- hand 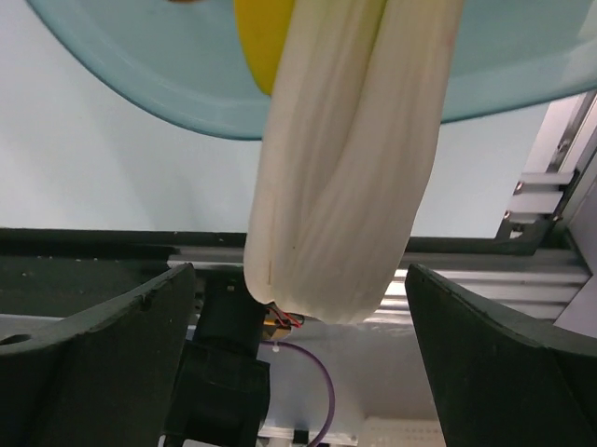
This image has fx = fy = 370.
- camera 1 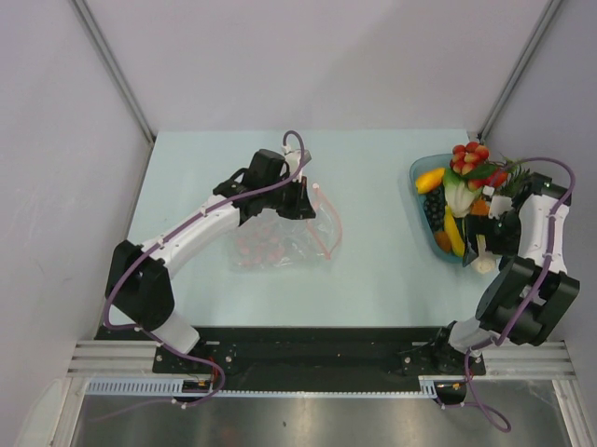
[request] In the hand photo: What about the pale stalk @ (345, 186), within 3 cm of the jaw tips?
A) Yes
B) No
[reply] B
